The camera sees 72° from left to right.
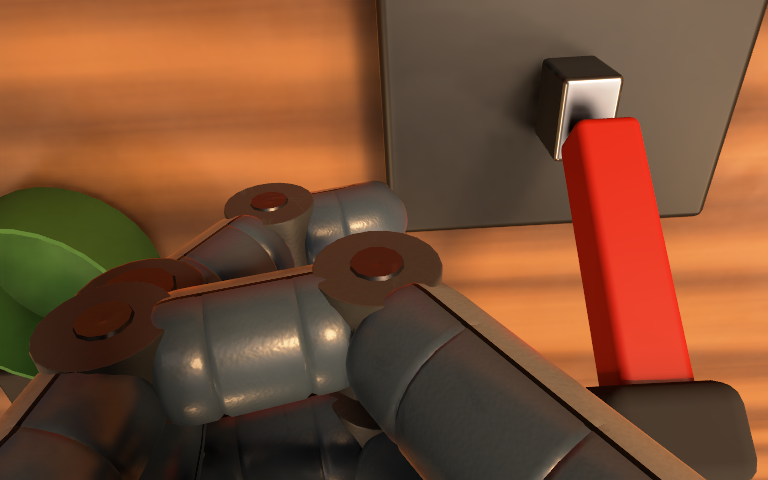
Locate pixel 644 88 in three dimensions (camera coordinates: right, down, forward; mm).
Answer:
(100, -58, 201)

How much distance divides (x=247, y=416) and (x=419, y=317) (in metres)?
0.04

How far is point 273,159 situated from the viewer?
0.24m

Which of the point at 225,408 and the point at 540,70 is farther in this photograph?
the point at 540,70

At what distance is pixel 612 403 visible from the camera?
13.3cm

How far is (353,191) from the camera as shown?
112 millimetres

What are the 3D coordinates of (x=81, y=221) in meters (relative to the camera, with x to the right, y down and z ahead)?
(-0.132, -0.008, 0.230)

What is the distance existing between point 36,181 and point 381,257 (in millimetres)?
238

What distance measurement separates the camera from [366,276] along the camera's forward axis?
68 millimetres

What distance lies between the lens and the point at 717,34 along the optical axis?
0.19m

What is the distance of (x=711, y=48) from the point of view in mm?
194

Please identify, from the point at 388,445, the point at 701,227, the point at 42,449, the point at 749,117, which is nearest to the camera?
the point at 42,449

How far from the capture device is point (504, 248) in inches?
10.62

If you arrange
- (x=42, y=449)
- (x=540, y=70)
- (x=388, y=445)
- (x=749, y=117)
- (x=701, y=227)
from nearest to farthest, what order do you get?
(x=42, y=449), (x=388, y=445), (x=540, y=70), (x=749, y=117), (x=701, y=227)

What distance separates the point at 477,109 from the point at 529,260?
0.10 m

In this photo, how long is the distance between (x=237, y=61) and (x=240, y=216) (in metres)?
0.14

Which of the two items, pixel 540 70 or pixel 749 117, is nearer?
pixel 540 70

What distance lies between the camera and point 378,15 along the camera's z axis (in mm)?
187

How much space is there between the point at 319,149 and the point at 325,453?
0.18m

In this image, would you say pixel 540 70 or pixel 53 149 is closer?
pixel 540 70

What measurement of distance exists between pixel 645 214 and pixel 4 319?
295mm

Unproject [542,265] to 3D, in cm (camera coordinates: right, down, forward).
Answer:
(8.3, 1.3, 27.6)

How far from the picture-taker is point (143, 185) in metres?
0.25
